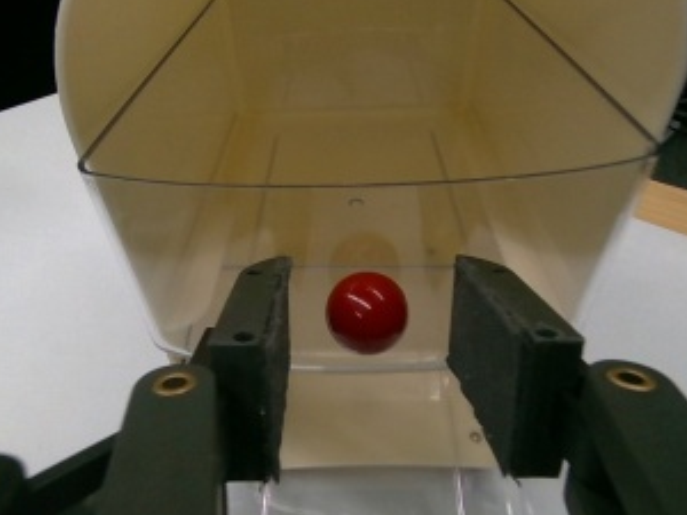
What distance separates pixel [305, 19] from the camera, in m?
Around 0.249 m

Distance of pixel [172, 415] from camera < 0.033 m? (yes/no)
No

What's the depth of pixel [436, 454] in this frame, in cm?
Around 22.0 cm

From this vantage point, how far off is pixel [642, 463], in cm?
Around 5.4 cm

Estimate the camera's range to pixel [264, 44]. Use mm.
Around 255 mm

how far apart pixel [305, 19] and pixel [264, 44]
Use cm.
Around 2.5 cm

